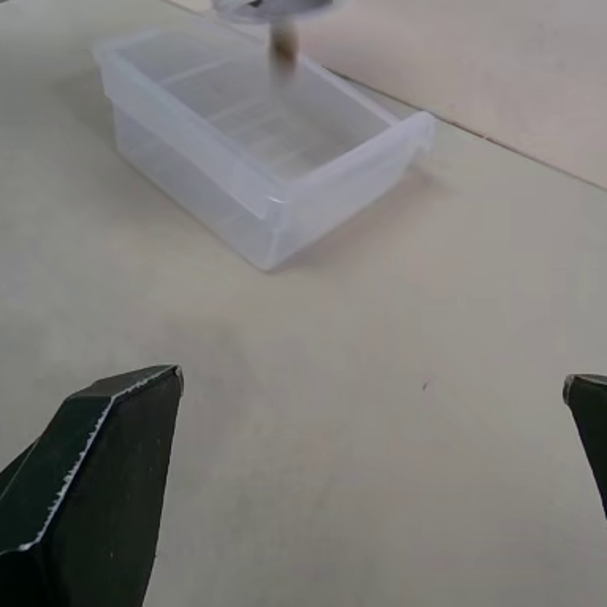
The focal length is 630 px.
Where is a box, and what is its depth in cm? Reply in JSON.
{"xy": [262, 138], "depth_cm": 27.6}
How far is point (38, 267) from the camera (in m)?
0.216
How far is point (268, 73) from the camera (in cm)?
29.0
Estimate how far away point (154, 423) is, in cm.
9.0
